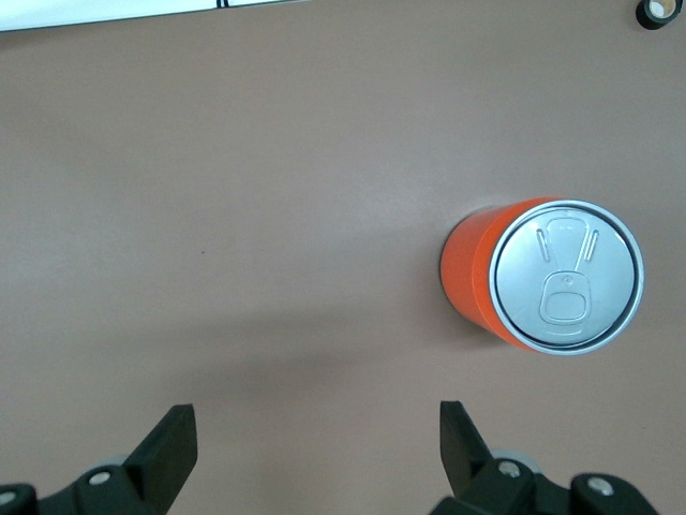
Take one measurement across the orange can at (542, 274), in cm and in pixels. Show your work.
Actual size ≈ 16.4 cm
Opposite edges: (542, 197), (542, 351)
Size in pixels = 351 - 197 = 154 px
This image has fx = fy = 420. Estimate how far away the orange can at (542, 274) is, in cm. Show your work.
Depth = focal length * actual size / size in pixels = 420 * 16.4 / 154 = 44.7 cm
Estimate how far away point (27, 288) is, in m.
0.657
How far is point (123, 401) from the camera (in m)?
0.661
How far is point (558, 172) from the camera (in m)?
0.632
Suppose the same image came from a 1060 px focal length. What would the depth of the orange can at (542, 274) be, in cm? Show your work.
Depth = focal length * actual size / size in pixels = 1060 * 16.4 / 154 = 112.9 cm
